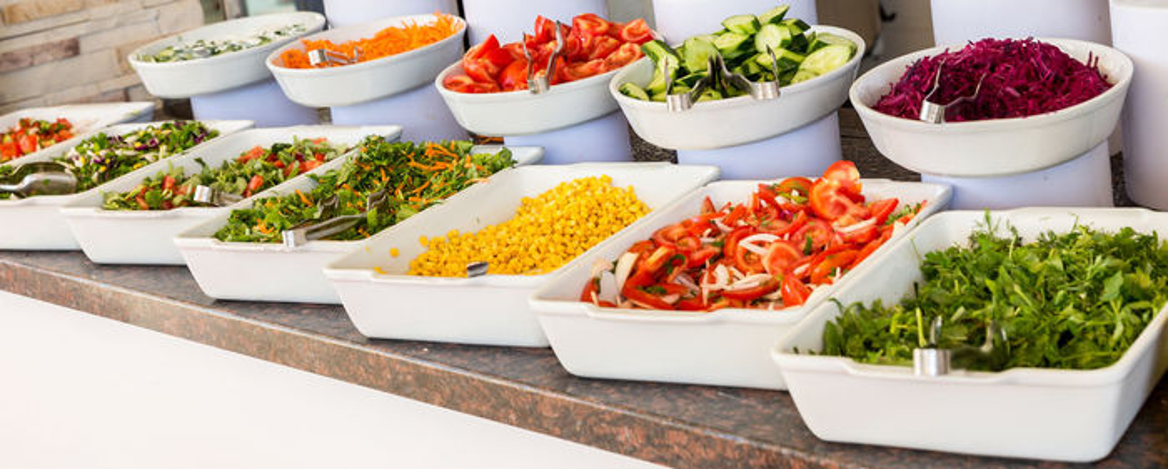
Which thing is bigger actually, the white pedestal stand seen at (1037, 186) or the shredded carrot seen at (377, 42)?
shredded carrot
Which is the more distant of the white pedestal stand seen at (1037, 186) and the shredded carrot seen at (377, 42)?
shredded carrot
how long is the shredded red cabbage
Report lengths in m. Just the number.
0.21
